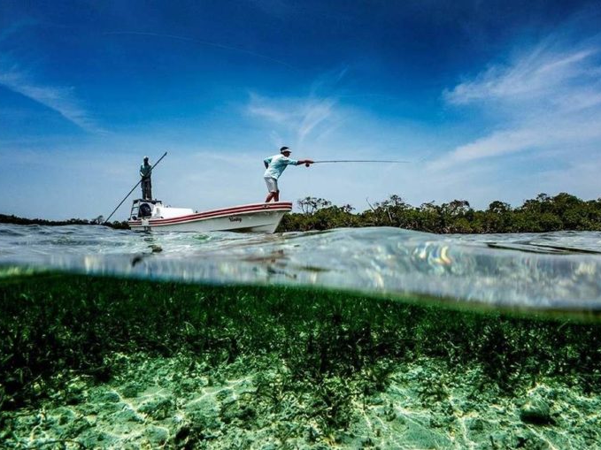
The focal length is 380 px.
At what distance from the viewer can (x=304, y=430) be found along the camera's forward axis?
495 centimetres

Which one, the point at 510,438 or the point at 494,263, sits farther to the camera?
the point at 494,263

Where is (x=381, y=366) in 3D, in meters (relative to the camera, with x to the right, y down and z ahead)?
(1.44, 2.49, 6.60)

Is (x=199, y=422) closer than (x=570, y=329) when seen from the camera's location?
Yes

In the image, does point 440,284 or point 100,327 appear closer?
point 100,327

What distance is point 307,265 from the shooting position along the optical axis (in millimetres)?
9600

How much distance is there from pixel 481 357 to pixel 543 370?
979 mm

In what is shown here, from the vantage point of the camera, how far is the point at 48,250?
34.0 feet

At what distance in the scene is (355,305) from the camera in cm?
1158

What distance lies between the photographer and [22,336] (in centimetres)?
650

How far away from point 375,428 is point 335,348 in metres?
1.90

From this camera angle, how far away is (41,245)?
36.2 feet

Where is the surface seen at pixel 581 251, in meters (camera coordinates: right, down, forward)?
(6.10, 0.58, 8.00)

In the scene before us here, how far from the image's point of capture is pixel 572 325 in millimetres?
10195

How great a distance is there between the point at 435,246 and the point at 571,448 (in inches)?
163

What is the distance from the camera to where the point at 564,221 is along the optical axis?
3179 cm

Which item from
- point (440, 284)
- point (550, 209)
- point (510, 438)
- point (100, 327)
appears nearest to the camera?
point (510, 438)

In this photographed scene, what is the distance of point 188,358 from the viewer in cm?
671

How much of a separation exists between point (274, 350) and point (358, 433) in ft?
8.28

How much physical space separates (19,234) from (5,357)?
29.6 ft

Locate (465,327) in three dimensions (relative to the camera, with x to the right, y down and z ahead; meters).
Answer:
(3.56, 2.22, 8.04)

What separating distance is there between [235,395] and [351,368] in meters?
1.93

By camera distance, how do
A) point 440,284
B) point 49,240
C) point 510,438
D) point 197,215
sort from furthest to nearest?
point 197,215 > point 49,240 > point 440,284 > point 510,438
